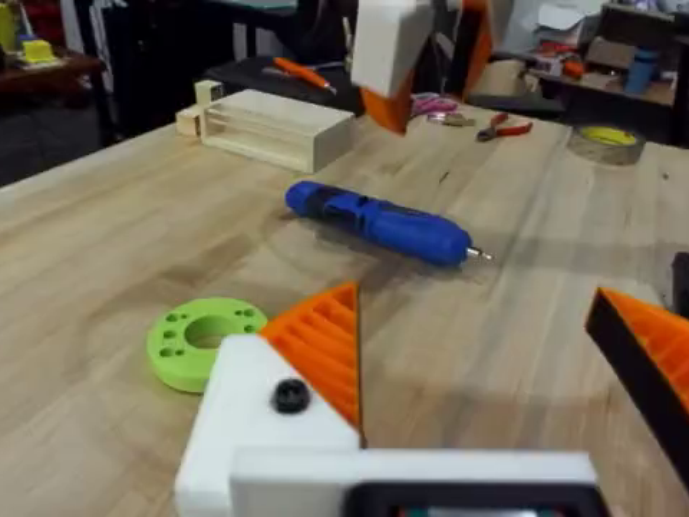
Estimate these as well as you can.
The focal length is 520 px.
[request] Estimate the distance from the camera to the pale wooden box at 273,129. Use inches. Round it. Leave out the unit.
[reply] 28
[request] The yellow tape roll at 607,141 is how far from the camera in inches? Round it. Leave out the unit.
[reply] 30
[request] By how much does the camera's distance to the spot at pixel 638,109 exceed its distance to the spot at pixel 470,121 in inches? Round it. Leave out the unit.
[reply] 43
